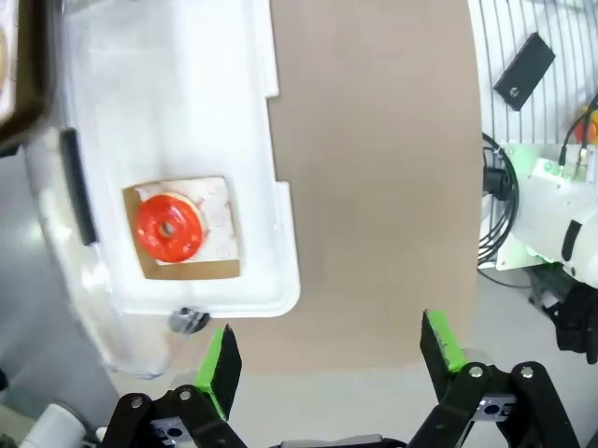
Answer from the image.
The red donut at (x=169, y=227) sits 401 millimeters from the camera.
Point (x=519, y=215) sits 505 millimeters from the camera.
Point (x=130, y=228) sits 405 millimeters from the camera.
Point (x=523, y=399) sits 78 millimeters from the camera.
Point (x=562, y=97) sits 458 millimeters from the camera.
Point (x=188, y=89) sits 369 millimeters from the camera.
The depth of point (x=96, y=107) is 381 millimeters.
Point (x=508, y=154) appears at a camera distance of 497 millimeters.
